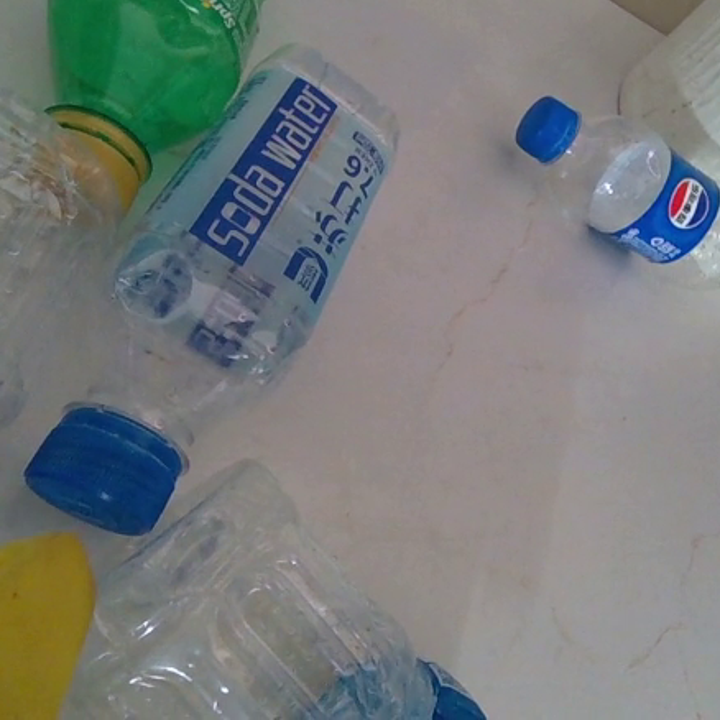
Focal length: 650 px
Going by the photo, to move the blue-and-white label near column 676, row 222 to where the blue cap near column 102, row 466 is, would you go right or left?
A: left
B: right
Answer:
A
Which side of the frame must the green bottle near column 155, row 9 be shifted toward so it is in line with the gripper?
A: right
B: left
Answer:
A
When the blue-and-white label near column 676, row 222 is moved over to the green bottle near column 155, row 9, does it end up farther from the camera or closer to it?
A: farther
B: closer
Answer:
B
